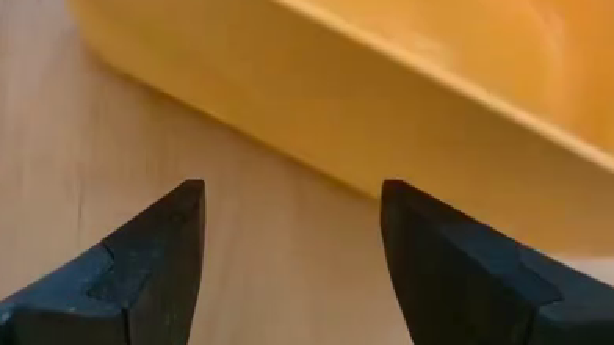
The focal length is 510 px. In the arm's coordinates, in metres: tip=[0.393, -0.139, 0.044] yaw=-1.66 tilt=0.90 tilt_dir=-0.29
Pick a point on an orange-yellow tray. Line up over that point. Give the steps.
Orange-yellow tray: at (436, 16)
Where the gripper would land: (241, 253)
Error right in the picture ≈ 0.078 m
Error up in the picture ≈ 0.096 m
Picture right, in the arm's axes = (cos(yaw), sin(yaw)) = (cos(-1.66), sin(-1.66)) = (-0.089, -0.996)
Picture up, in the arm's axes = (-sin(yaw), cos(yaw)) = (0.996, -0.089)
Move = error right × picture right + error up × picture up = 0.078 × (-0.089, -0.996) + 0.096 × (0.996, -0.089) = (0.089, -0.086) m
New position = tip + move = (0.393, -0.139) + (0.089, -0.086) = (0.482, -0.225) m
Length of the move = √(0.089² + (-0.086)²) = 0.124 m
Lined up already (within 0.02 m)? 0.124 ≥ 0.02, so no
